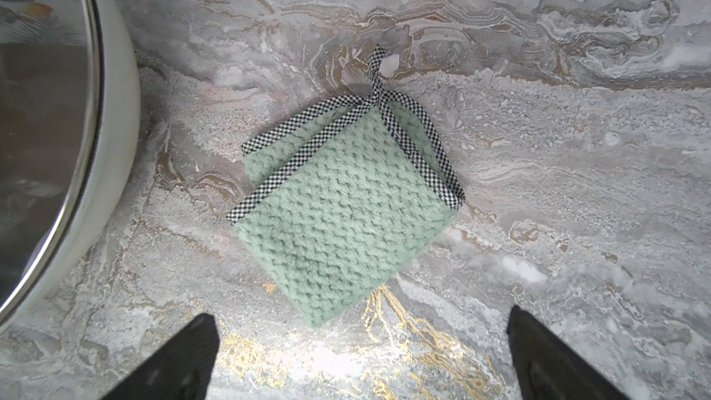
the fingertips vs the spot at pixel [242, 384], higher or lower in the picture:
Higher.
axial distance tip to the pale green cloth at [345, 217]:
4.5 inches.
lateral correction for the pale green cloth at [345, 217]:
Left.
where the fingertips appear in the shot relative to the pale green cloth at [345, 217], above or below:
Below.
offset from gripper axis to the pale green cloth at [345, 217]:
0.7 inches left / 1.7 inches down.
